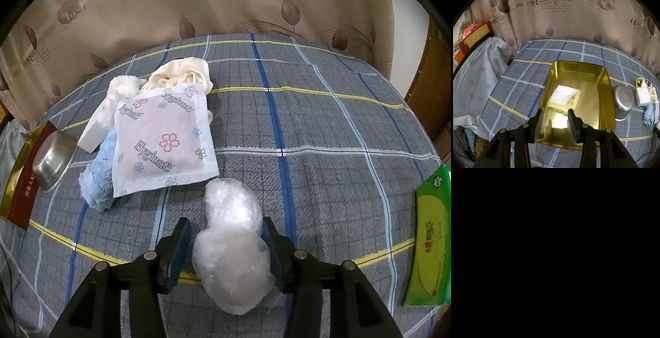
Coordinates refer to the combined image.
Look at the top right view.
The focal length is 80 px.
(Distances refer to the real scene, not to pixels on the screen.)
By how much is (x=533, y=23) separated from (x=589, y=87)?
0.499 m

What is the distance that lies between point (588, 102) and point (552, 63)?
0.671ft

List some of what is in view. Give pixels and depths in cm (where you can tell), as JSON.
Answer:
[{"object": "plastic sheet", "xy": [476, 77]}, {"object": "upturned steel bowl", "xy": [622, 100], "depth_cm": 15.9}, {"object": "gold tin tray", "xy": [577, 68], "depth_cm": 25.8}]

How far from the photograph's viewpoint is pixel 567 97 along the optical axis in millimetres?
191

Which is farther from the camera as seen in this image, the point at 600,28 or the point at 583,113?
the point at 600,28

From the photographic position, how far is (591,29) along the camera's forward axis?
0.300 metres

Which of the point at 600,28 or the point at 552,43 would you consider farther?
the point at 552,43

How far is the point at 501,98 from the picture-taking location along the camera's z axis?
242mm

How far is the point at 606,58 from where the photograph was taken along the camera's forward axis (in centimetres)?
30.8

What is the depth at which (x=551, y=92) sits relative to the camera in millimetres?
235

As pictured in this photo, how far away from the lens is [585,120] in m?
0.186

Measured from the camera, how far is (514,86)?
0.265 m

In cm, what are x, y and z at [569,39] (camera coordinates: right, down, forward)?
(8.5, -29.8, 40.4)

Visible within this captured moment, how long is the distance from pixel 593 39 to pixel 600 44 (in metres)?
0.049

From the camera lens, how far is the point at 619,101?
16.1 centimetres

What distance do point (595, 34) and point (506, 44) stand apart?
2.372 ft

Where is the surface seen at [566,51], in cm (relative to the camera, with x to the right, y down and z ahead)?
(5.4, -18.0, 34.5)

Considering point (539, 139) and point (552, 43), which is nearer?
point (539, 139)
